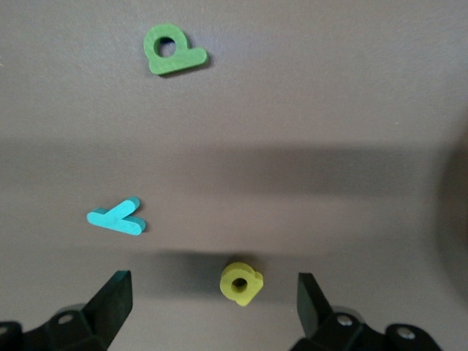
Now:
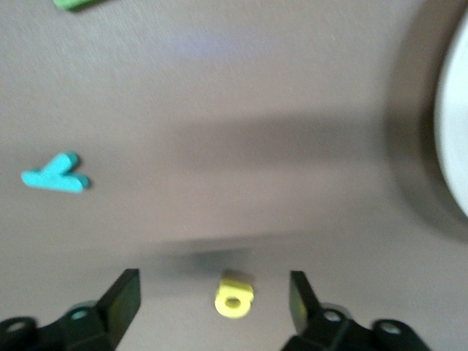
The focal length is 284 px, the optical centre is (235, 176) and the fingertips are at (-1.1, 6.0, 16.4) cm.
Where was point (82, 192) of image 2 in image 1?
[138, 234]
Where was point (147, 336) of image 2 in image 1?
out of view
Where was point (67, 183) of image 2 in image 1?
[127, 225]
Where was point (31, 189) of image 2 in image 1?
[93, 227]
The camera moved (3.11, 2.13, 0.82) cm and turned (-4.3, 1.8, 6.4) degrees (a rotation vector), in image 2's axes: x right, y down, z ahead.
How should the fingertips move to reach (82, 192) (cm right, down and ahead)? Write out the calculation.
Match in image 1: (138, 234)
Lens distortion: small
With the camera's turn undone = (138, 234) rotated by (4.3, -1.8, -6.4) degrees = (135, 223)
Shift in x = 135 - 82 = 53 px
Pixels from centre = 135 - 235 = -100 px
Depth = (focal length * move right - pixels from centre * move ahead) / shift = (284 * 3.11 - (-100) * 0.82) / 53 = (883.24 - (-82)) / 53 = 965.24 / 53 = 18.2 cm
Right of the camera = (x - centre x) * depth / focal length = (82 - 235) * 18.2 / 284 = -9.8 cm
Down from the camera = (y - centre y) * depth / focal length = (192 - 176) * 18.2 / 284 = 1.0 cm
From the fingertips = (right, down, depth) - fingertips = (-9.8, 1.0, 18.2) - (-1.1, 6.0, 16.4) = (-8.7, -5.0, 1.8) cm
Would closing now pinch that exact spot? no
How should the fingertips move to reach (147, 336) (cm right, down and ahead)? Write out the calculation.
Match in image 1: out of view, so can't triangulate
Depth ~ 21.2 cm
Right of the camera = (x - centre x) * depth / focal length = (147 - 235) * 21.2 / 284 = -6.6 cm
Down from the camera = (y - centre y) * depth / focal length = (336 - 176) * 21.2 / 284 = 11.9 cm
From the fingertips = (right, down, depth) - fingertips = (-6.6, 11.9, 21.2) - (-1.1, 6.0, 16.4) = (-5.5, 5.9, 4.8) cm
Would closing now pinch that exact spot? no
